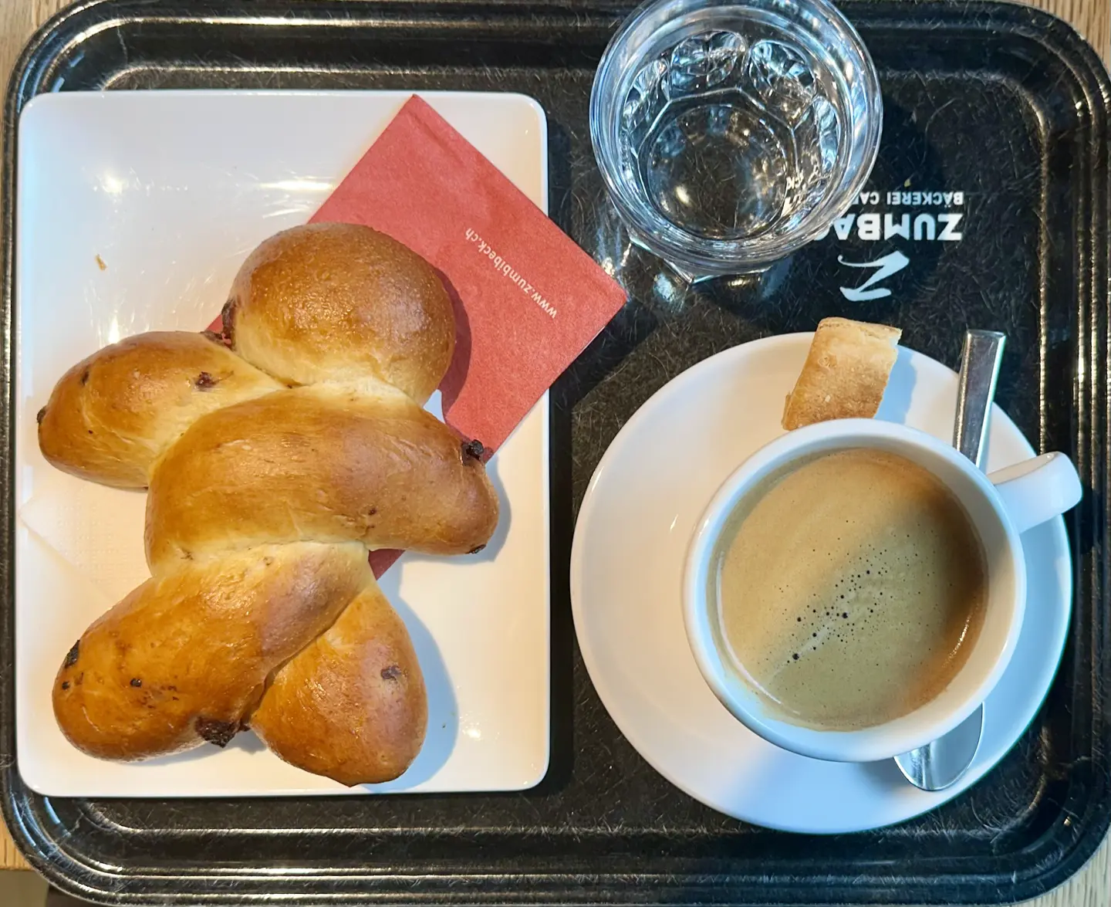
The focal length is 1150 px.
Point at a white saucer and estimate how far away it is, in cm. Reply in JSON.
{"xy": [651, 578], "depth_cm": 34.4}
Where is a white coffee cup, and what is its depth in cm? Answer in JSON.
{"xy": [1000, 546], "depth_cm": 30.6}
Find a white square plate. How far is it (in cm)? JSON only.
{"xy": [171, 269], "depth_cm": 35.8}
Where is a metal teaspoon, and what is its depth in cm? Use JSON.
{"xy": [966, 440], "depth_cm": 34.1}
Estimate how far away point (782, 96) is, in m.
0.37
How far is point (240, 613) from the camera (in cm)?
30.7
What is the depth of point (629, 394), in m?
0.38
